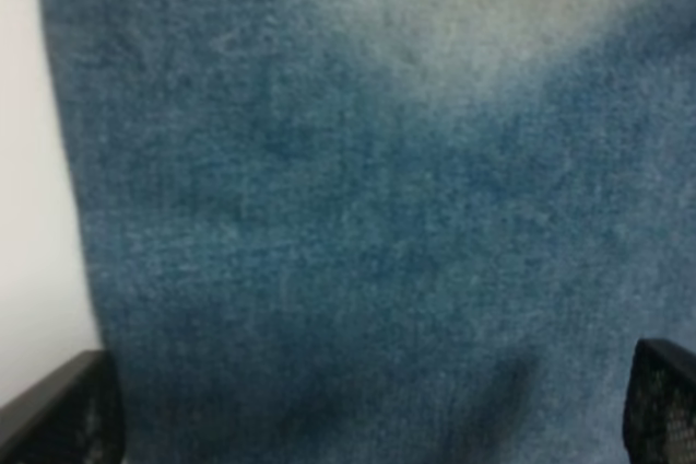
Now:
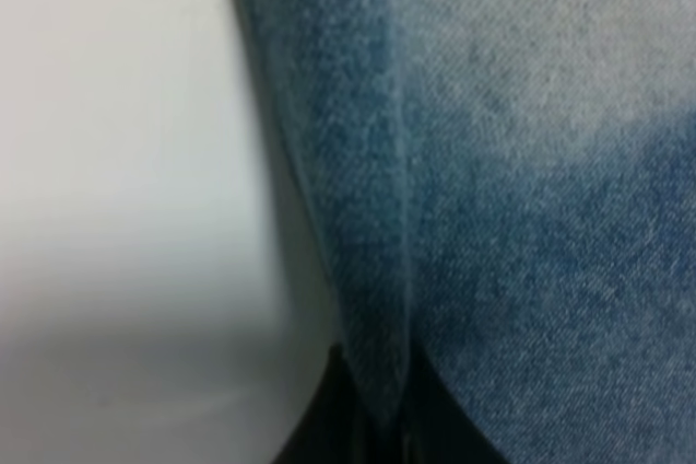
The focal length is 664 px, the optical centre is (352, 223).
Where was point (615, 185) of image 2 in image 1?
[526, 119]
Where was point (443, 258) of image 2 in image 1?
[388, 199]
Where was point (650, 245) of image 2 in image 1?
[570, 172]
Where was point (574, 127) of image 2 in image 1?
[483, 73]
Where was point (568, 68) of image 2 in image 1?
[470, 23]
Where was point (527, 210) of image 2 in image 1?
[451, 146]
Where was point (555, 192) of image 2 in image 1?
[473, 128]
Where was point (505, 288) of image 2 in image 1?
[449, 218]
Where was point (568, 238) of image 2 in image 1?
[493, 169]
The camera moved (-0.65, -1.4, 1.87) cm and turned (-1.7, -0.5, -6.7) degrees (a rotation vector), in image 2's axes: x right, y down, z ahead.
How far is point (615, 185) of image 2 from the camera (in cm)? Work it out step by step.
Same point in image 1: (526, 119)
Lens distortion: small
Without the rotation = (526, 119) rotated by (1.7, 0.5, 6.7) degrees = (545, 120)
Parallax in x = 545 − 615 = -70 px
Pixels from centre = 545 − 352 = 193 px
Depth = (focal length × move right − pixels from centre × move ahead) ÷ parallax = (664 × (-0.65) − 193 × 1.87) ÷ (-70) = (-431.6 − 360.91) ÷ (-70) = -792.51 ÷ (-70) = 11.3 cm
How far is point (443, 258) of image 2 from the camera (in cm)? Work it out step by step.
Same point in image 1: (388, 199)
Lens distortion: small
Without the rotation = (388, 199) rotated by (1.7, 0.5, 6.7) degrees = (398, 184)
Parallax in y = 184 − 258 = -74 px
Pixels from centre = 184 − 223 = -39 px
Depth = (focal length × move down − pixels from centre × move ahead) ÷ parallax = (664 × (-1.4) − (-39) × 1.87) ÷ (-74) = (-929.6 − (-72.93)) ÷ (-74) = -856.67 ÷ (-74) = 11.6 cm
